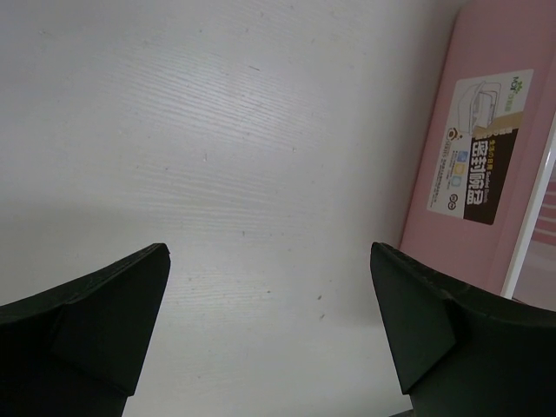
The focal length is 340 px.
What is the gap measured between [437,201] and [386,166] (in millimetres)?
70

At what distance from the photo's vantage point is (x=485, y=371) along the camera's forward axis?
67 mm

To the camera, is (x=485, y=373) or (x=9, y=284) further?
(x=9, y=284)

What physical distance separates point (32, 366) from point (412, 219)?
40.9 cm

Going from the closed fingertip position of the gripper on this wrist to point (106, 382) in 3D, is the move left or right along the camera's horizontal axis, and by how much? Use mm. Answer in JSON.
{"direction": "left", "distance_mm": 45}

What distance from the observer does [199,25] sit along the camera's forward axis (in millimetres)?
260

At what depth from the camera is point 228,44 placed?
275mm

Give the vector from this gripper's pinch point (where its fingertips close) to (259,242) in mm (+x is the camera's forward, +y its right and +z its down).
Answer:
(183, -15, 13)

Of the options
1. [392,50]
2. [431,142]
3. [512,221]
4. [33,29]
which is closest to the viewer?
[33,29]

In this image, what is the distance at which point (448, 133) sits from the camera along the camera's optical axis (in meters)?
0.380

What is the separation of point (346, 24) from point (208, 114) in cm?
16.6

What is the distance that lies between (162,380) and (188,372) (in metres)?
0.025

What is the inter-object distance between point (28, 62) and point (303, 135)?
21.6 centimetres

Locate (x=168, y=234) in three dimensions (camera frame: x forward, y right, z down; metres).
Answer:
(0.284, -0.094, 0.017)

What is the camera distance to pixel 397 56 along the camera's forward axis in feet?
1.206

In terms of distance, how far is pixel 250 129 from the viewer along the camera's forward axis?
0.299 m

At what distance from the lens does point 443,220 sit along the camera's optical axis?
0.376 metres

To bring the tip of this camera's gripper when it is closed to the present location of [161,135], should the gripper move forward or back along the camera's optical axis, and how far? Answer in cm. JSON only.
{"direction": "forward", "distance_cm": 11.3}

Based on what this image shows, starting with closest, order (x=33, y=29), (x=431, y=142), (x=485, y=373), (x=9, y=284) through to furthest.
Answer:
(x=485, y=373) < (x=33, y=29) < (x=9, y=284) < (x=431, y=142)

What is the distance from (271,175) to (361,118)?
0.119 meters

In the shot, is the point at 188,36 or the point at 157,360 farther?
the point at 157,360

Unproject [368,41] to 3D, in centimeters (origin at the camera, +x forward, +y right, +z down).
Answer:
(34.3, 9.0, -17.5)

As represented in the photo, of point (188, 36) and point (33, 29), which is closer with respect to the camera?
point (33, 29)

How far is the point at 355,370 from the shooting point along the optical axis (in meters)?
0.456

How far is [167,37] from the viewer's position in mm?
251

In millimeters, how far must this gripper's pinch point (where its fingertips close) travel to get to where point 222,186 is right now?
160

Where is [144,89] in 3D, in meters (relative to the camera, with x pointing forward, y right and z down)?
(0.252, -0.101, -0.093)
